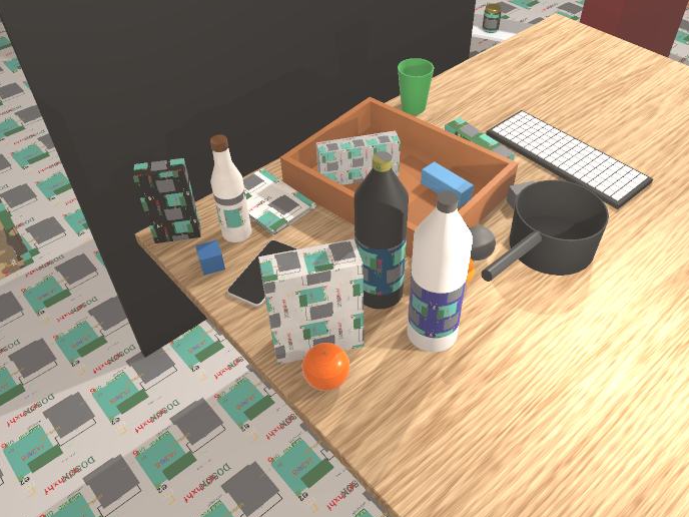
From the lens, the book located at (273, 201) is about 1.37 meters away.
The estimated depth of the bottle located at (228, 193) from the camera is 1.22 meters.
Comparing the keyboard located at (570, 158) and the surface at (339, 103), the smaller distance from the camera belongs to the keyboard located at (570, 158).
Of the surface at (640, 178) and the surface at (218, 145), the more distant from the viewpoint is the surface at (640, 178).
